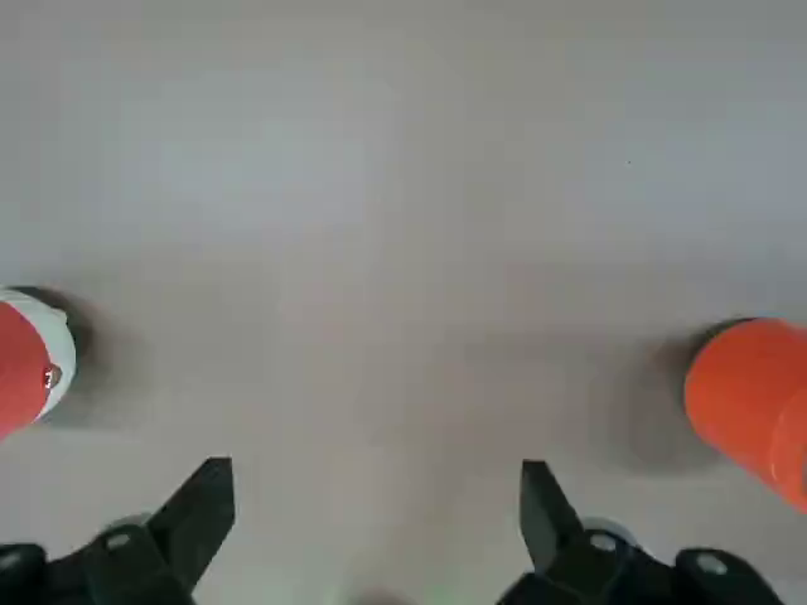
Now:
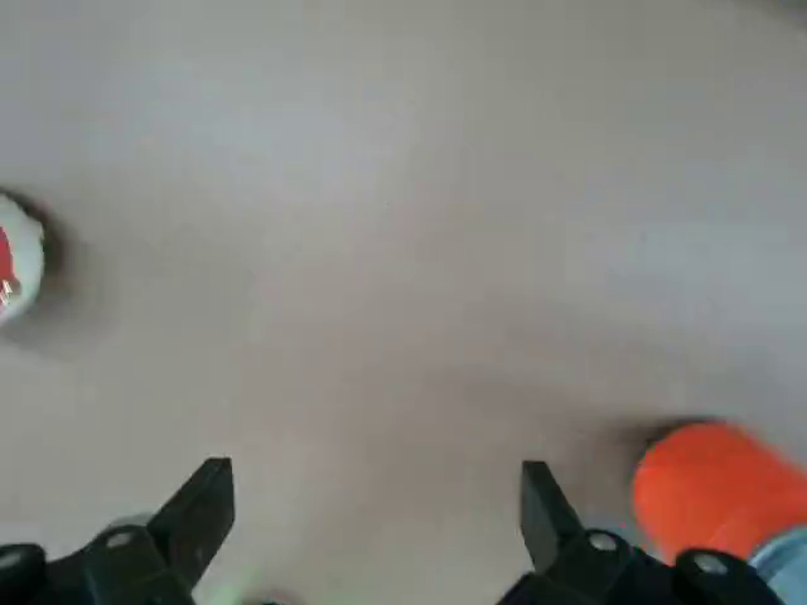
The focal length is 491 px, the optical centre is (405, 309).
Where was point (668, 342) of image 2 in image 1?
[680, 254]
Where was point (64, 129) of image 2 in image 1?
[61, 218]
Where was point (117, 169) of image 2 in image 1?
[119, 241]
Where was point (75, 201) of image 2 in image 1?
[88, 281]
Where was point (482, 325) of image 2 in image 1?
[497, 289]
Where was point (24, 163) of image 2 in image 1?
[34, 260]
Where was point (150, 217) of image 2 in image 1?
[161, 276]
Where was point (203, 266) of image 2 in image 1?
[222, 308]
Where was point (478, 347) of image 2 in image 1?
[499, 310]
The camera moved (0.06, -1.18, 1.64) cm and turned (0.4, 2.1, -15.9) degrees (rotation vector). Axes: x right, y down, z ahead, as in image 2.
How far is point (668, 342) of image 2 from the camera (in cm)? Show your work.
Same point in image 1: (680, 254)
Lens distortion: small
Without the rotation = (680, 254) rotated by (-0.4, -2.1, 15.9) degrees = (661, 332)
Disparity in y = 332 - 342 = -10 px
Pixels from centre = 332 - 309 = 23 px
Depth = (focal length * move down - pixels from centre * move ahead) / disparity = (491 * (-1.18) - 23 * 1.64) / (-10) = (-579.38 - 37.72) / (-10) = -617.1 / (-10) = 61.7 cm
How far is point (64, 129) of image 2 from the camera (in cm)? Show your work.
Same point in image 1: (61, 218)
Lens distortion: small
Without the rotation = (61, 218) rotated by (-0.4, -2.1, 15.9) degrees = (73, 124)
Disparity in x = 73 - 64 = 9 px, too small to triangulate
Depth ≈ 59.1 cm
